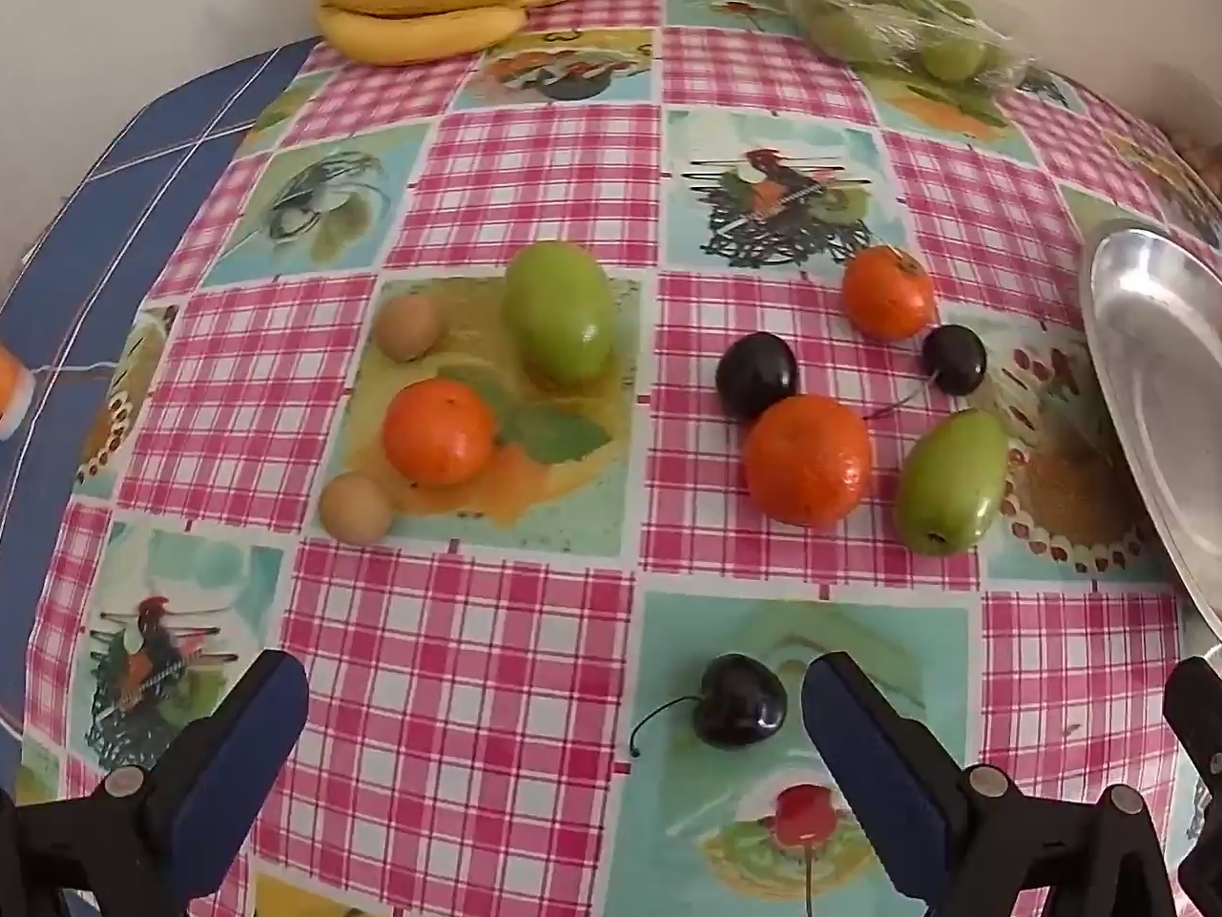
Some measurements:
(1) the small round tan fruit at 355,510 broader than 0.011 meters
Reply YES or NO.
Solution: YES
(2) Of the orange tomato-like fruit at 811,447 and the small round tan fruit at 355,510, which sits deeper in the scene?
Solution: small round tan fruit
